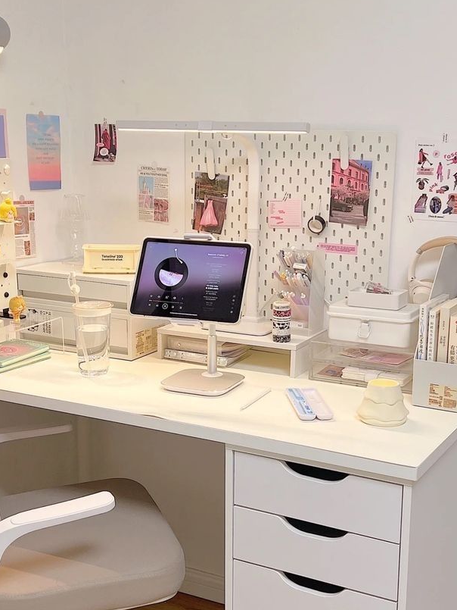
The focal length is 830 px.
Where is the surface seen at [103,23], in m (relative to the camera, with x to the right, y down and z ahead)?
(-0.40, -0.89, 2.62)

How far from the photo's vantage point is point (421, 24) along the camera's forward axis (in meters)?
2.15

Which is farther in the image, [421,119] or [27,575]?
[421,119]

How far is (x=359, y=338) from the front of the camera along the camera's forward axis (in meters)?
2.13

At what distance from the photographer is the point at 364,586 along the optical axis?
1.66 m

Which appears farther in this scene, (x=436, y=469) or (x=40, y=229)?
(x=40, y=229)

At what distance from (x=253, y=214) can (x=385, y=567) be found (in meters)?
1.10

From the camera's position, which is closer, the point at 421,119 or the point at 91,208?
the point at 421,119

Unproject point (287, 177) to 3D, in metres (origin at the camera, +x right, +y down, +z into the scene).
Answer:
(0.17, -0.36, 2.38)

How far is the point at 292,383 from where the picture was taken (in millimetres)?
2127

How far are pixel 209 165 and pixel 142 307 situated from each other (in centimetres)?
61

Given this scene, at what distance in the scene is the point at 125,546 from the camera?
6.17ft

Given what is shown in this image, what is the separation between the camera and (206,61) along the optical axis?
2474mm

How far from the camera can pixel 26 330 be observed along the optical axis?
2.42 meters

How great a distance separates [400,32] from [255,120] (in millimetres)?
474

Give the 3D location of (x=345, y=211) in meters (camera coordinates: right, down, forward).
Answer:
(0.33, -0.26, 2.32)

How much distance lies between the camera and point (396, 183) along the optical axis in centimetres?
225

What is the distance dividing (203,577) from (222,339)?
0.89 m

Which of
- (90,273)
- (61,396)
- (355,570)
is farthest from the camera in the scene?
(90,273)

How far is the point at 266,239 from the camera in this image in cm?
245

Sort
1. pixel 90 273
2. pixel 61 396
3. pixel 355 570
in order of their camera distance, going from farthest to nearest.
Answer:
1. pixel 90 273
2. pixel 61 396
3. pixel 355 570

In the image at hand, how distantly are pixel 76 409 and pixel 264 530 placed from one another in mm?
528

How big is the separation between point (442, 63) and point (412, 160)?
25cm
